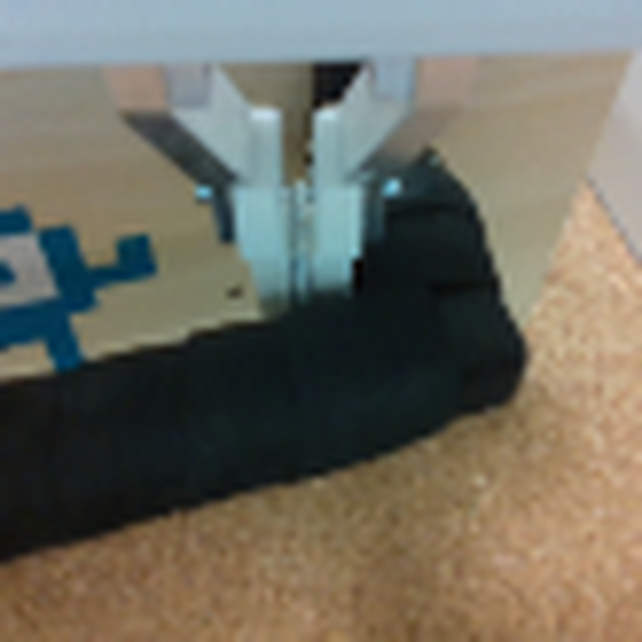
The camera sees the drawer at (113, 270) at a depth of 17.6 cm.
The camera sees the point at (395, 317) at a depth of 15.7 cm.
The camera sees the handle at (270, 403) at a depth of 15.2 cm.
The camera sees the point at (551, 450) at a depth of 29.7 cm.
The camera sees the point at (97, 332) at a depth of 19.2 cm.
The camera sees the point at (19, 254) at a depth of 16.6 cm.
